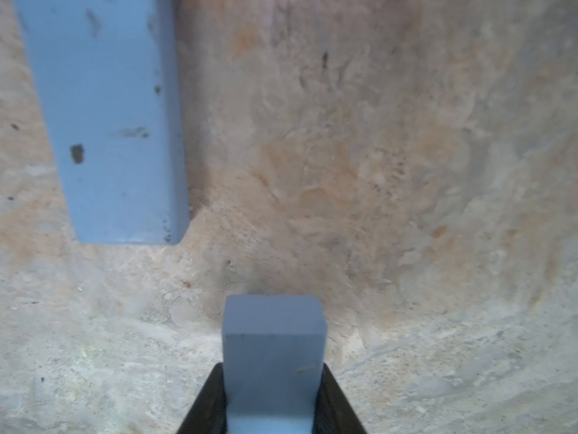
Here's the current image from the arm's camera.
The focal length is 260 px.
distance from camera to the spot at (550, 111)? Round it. 3 inches
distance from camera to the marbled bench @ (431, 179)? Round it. 4 inches
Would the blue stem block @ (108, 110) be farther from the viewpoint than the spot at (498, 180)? no
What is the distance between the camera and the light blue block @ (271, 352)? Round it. 3 inches
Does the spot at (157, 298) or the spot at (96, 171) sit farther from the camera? the spot at (157, 298)
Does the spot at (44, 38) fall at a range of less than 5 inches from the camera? yes
